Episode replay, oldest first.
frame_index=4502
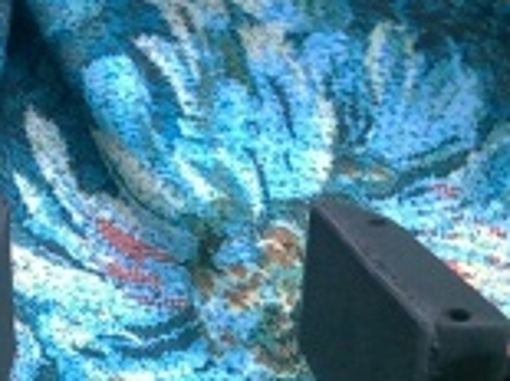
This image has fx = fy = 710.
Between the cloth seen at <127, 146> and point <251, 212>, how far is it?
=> 2.7 centimetres
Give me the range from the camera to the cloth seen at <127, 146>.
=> 13.6 centimetres
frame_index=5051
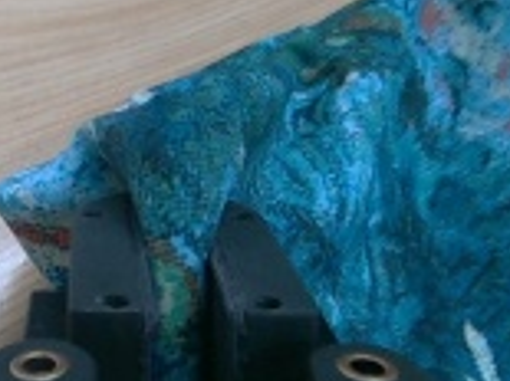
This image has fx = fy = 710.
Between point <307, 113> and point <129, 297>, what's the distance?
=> 10.4 centimetres
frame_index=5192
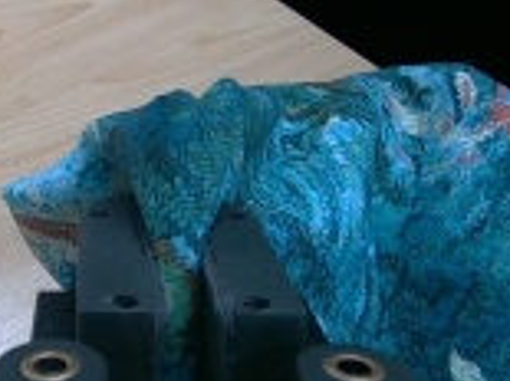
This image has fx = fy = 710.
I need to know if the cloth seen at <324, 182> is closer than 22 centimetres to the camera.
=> Yes
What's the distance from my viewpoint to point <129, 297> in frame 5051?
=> 7.9 centimetres
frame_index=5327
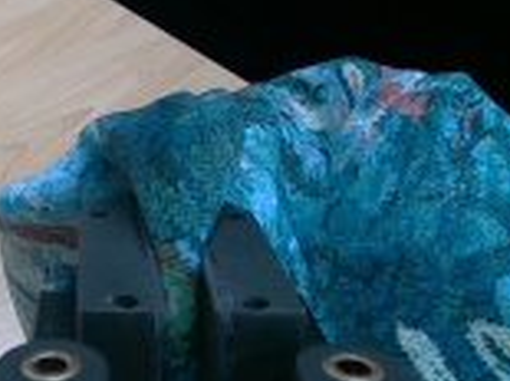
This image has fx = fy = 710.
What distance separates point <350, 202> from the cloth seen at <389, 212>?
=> 1.1 centimetres
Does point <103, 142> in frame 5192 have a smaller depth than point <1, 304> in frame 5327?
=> Yes
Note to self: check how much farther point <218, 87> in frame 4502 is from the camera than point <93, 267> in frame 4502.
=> 3.0 centimetres
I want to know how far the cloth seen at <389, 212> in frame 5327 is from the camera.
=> 18.6 centimetres
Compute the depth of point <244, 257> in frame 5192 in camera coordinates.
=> 9.3 centimetres
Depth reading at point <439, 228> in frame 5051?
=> 19.4 centimetres
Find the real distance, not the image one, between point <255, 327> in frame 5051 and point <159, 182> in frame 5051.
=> 2.9 centimetres
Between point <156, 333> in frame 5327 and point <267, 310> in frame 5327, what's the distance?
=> 1.3 centimetres
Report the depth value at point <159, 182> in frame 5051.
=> 9.9 centimetres
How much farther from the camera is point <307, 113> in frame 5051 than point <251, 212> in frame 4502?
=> 3.4 centimetres
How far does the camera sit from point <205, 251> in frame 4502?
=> 13.4 centimetres
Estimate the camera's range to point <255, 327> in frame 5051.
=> 7.8 centimetres
